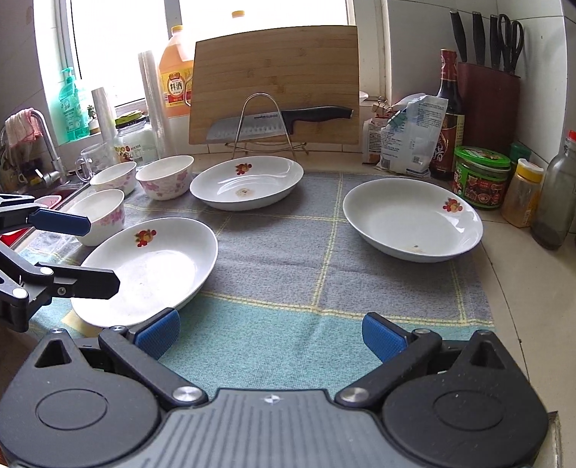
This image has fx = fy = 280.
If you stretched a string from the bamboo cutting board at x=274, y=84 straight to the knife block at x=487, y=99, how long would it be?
Around 16.0in.
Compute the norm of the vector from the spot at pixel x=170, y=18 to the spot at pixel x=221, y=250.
Around 27.7in.
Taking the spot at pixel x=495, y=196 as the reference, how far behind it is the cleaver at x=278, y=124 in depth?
Around 5.8in.
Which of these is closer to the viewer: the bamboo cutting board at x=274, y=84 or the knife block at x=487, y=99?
The knife block.
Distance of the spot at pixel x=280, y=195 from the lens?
Around 15.5in.
